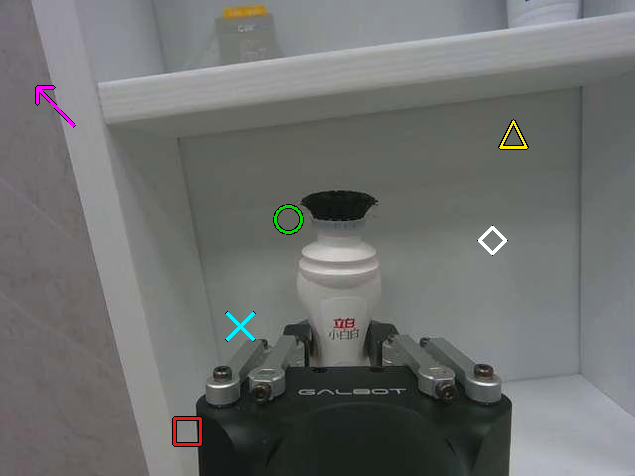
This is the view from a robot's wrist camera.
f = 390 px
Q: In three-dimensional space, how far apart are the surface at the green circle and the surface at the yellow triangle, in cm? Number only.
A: 16.5
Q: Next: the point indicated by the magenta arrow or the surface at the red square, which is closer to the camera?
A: surface at the red square
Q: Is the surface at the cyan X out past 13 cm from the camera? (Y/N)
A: Y.
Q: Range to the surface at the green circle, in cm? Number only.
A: 27.4
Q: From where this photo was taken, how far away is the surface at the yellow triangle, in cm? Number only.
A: 26.5
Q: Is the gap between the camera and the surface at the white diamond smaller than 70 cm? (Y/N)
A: Y.
